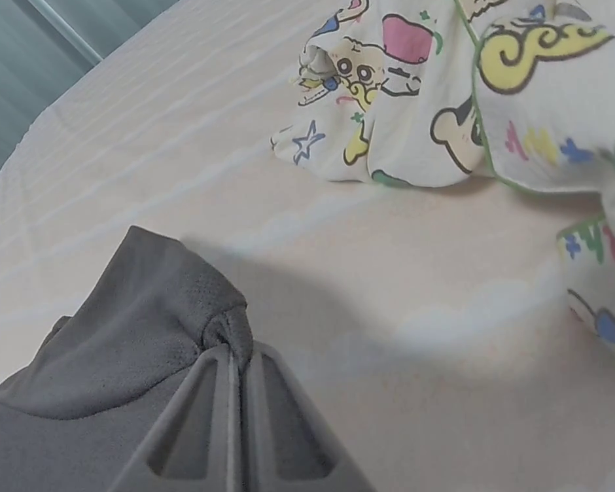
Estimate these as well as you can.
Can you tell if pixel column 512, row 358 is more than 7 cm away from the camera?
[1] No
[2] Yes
2
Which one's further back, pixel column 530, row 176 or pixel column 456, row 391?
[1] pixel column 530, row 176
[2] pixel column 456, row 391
2
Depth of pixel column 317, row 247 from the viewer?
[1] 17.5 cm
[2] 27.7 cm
1
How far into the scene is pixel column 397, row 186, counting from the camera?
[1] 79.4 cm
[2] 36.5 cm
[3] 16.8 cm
3
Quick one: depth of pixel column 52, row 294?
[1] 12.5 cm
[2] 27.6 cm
2
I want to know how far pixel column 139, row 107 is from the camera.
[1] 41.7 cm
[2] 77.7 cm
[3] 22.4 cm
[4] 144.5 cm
1
